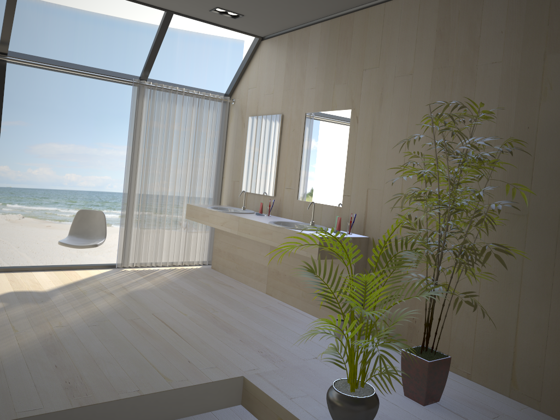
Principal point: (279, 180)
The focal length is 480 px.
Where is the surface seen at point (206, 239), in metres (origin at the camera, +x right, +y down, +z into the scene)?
(-0.90, 0.72, 5.93)

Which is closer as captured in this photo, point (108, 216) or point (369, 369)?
point (369, 369)

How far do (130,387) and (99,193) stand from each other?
13181mm

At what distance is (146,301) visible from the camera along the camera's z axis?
13.9ft

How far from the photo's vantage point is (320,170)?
4.54 meters

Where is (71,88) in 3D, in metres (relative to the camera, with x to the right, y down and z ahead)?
(-6.19, -2.74, 14.40)

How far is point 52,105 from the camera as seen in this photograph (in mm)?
14196

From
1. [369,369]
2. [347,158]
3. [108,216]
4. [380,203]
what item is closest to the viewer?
[369,369]

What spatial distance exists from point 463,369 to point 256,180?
2.93 m

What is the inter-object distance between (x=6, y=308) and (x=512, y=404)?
3.57 m

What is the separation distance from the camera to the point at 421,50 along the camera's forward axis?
3.67m

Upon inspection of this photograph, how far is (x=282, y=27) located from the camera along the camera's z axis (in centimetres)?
507

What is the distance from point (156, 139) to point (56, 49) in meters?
10.7

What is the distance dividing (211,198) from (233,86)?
1.40 m

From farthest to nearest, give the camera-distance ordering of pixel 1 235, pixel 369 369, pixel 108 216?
pixel 108 216, pixel 1 235, pixel 369 369

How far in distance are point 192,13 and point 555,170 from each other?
3647 millimetres

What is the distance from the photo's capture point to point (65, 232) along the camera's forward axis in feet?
47.7

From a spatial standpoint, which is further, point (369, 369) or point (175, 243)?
point (175, 243)

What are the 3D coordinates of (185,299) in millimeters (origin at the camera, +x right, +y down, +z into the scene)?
(-857, 1081, 4398)

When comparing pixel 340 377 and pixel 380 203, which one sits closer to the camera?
pixel 340 377

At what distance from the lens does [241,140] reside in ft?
18.9

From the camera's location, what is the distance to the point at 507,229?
3.02 meters

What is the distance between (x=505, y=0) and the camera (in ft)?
10.3
